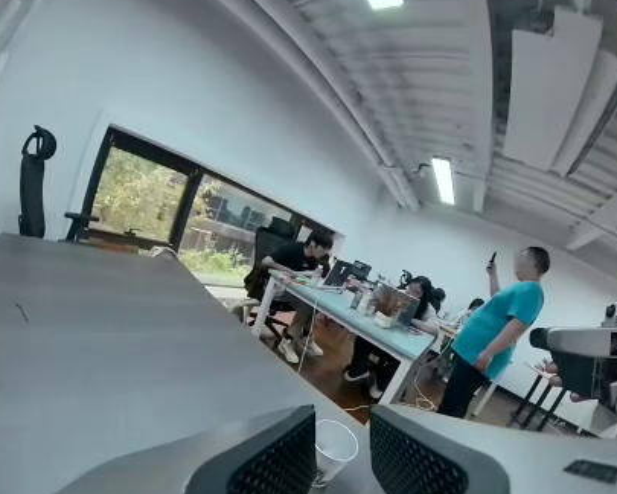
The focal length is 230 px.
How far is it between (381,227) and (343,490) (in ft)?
15.805

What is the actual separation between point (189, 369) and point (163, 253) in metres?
1.968

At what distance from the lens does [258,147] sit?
2.499 metres

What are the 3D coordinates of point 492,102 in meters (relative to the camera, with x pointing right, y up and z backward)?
(1.465, 1.306, -1.469)

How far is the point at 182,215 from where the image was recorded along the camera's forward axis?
7.296ft

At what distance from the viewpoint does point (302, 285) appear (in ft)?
5.311

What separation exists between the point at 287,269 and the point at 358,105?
173.5cm

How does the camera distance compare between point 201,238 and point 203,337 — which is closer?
point 203,337

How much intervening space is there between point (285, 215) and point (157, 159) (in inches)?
71.61

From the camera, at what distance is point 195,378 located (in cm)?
40.0

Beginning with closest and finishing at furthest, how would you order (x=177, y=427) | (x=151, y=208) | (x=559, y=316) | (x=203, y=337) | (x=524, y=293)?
(x=177, y=427)
(x=203, y=337)
(x=524, y=293)
(x=151, y=208)
(x=559, y=316)

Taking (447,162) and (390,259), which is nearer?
(447,162)

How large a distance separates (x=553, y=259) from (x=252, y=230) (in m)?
5.102

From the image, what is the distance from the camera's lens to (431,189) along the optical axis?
4.239 m

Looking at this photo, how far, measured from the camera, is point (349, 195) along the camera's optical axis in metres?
3.999

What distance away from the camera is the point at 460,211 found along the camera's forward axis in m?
3.983

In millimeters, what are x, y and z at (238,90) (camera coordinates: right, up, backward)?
(-700, 1514, -2085)

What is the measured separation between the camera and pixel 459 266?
12.159 feet

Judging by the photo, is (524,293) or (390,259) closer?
(524,293)

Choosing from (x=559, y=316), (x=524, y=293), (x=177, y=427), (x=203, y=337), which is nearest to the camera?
(x=177, y=427)

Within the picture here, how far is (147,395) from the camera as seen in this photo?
12.17 inches

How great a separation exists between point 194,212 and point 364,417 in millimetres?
2485

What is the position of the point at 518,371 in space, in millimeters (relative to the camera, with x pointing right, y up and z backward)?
(3573, -2007, -2555)
